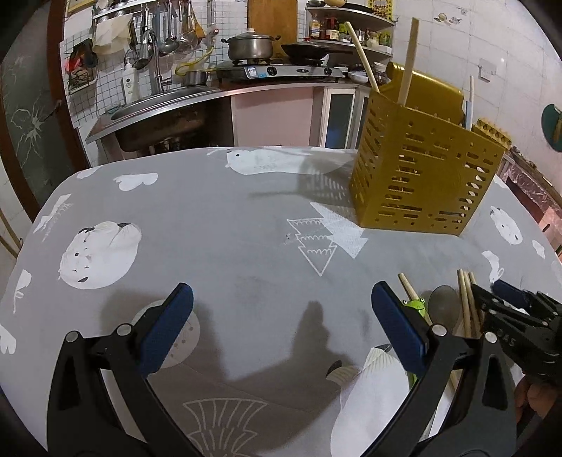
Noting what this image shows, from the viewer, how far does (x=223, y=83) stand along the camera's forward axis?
0.94 meters

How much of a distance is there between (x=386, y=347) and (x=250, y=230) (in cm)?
15.4

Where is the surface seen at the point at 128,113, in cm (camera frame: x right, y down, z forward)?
(-64.4, -46.7, 66.2)

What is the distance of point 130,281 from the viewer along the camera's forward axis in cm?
15.3

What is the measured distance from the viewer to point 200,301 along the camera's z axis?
150 millimetres

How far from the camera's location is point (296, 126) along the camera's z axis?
3.901 feet

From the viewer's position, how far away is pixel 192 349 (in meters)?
0.12

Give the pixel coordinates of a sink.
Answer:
(157,101)

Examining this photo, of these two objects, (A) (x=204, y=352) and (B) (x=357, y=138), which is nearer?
(A) (x=204, y=352)

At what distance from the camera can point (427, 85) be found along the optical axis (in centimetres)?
16.0

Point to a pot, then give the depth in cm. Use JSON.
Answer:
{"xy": [251, 47], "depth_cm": 83.3}

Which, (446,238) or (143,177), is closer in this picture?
(446,238)

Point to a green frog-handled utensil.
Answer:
(416, 306)

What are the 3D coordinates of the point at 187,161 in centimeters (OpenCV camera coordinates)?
(-13.8, -9.1, 28.9)

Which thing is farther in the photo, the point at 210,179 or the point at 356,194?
the point at 210,179

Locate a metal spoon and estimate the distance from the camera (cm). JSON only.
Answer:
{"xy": [444, 302], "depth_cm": 14.4}

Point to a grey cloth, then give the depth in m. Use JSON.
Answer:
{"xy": [228, 229], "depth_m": 0.202}

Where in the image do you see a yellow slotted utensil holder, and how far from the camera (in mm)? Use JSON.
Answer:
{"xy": [421, 175], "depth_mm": 164}

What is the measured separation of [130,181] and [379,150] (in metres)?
0.32

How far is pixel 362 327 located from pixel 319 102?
4.194 feet

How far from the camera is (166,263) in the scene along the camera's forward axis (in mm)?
171

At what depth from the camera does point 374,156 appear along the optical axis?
181mm

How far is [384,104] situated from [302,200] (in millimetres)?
131
